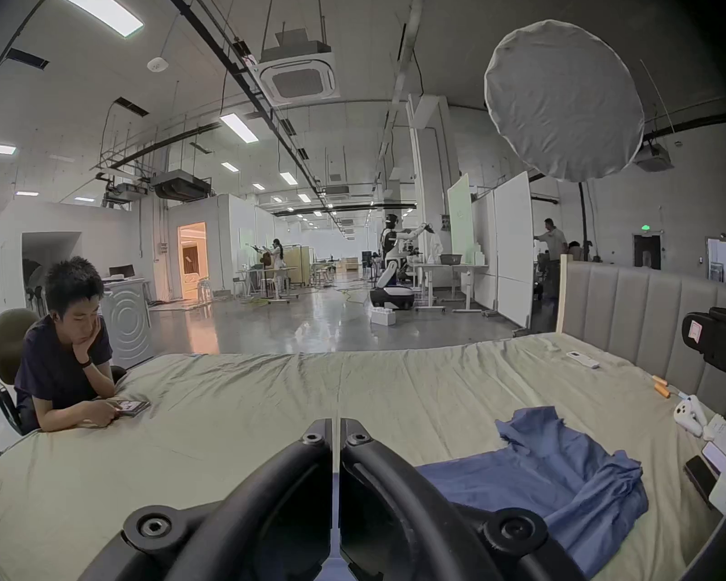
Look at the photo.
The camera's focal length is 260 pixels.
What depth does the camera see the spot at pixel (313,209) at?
7.03 m
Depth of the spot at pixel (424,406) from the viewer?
0.60 m
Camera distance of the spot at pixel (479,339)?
2.53 m
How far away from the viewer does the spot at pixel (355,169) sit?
7.39 m
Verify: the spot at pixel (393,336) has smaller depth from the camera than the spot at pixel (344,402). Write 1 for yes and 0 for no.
0
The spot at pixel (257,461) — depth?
0.39 m
